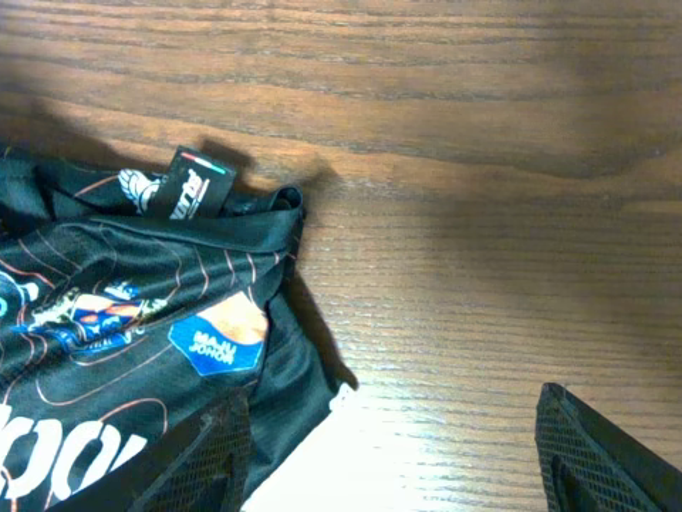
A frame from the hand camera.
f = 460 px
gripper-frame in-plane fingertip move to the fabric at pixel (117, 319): left: 11 centimeters and down: 3 centimeters
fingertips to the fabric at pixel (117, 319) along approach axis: 8 centimeters
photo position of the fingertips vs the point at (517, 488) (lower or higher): higher
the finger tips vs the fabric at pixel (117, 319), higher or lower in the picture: lower
